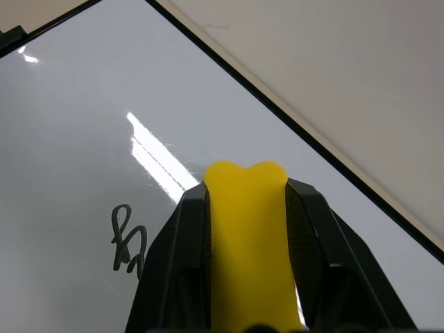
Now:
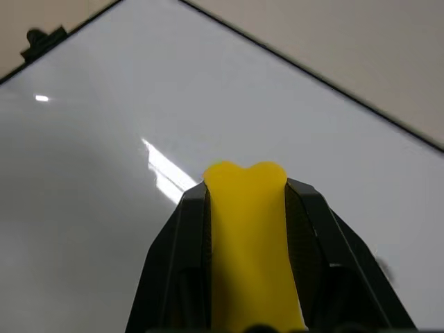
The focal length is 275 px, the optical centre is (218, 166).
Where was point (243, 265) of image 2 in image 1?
moved
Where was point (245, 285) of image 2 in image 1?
moved
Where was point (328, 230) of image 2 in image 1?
on the gripper
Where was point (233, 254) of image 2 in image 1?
moved
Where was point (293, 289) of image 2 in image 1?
on the gripper
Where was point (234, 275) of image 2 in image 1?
moved
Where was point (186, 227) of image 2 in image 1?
on the gripper
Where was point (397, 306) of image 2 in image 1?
on the gripper
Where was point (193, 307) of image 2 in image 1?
on the gripper
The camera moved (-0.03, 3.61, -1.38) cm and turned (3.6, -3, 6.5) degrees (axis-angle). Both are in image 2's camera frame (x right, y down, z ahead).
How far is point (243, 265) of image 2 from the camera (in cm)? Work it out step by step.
Same point in image 1: it moved, so can't triangulate
Depth: about 8.4 cm
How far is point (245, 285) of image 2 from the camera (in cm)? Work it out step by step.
Same point in image 1: it moved, so can't triangulate
Depth: about 8.1 cm
